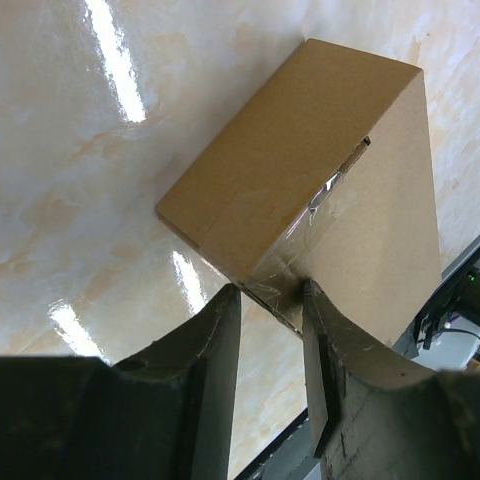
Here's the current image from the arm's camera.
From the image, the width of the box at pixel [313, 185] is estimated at four inches.
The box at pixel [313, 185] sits five inches from the camera.
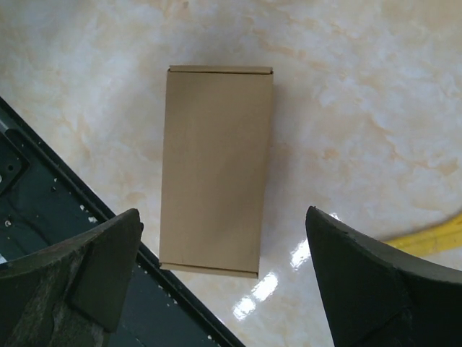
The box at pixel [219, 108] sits ten inches from the camera.
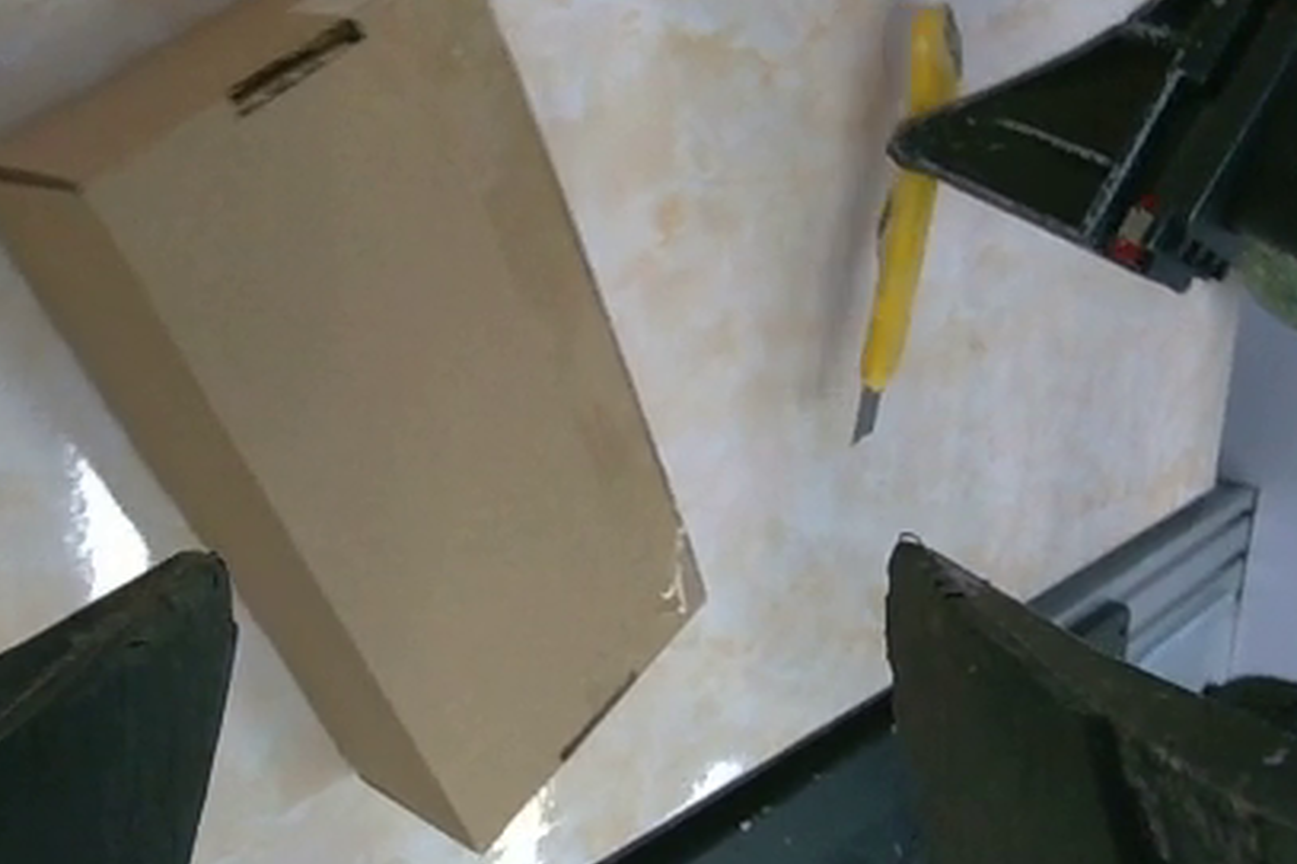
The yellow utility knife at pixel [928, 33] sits seventeen inches from the camera.
